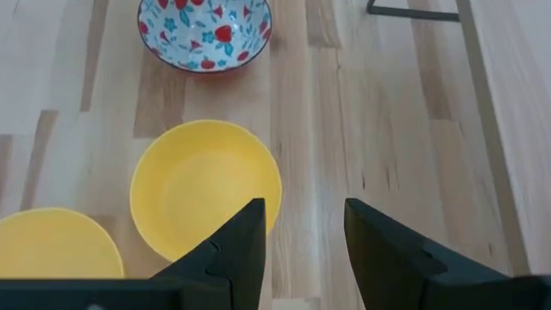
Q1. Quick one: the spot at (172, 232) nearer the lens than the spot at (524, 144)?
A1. No

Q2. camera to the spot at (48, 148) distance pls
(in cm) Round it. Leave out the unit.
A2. 29

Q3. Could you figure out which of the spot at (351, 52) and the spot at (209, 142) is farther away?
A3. spot at (351, 52)

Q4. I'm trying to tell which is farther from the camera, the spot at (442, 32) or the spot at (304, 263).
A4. spot at (442, 32)

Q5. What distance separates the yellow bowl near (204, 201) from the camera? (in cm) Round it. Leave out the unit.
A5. 30

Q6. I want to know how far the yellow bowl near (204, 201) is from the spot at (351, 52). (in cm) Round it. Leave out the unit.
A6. 23

